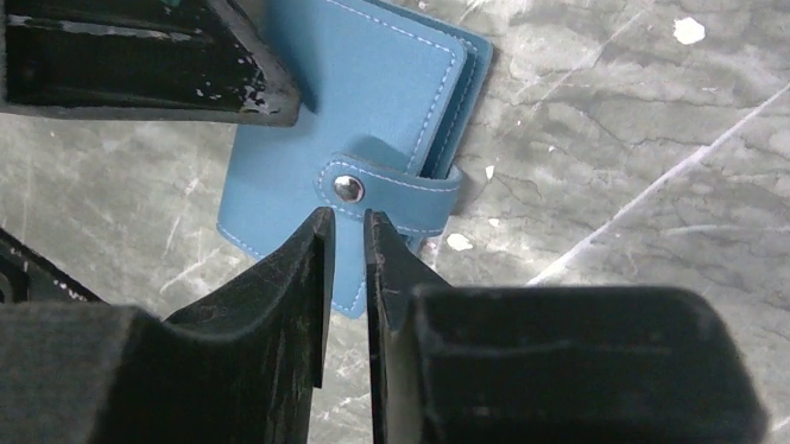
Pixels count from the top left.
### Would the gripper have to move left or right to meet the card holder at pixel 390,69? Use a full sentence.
For alignment with the card holder at pixel 390,69, the direction of travel is right.

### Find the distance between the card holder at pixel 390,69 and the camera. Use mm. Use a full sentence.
The card holder at pixel 390,69 lies at roughly 157 millimetres from the camera.

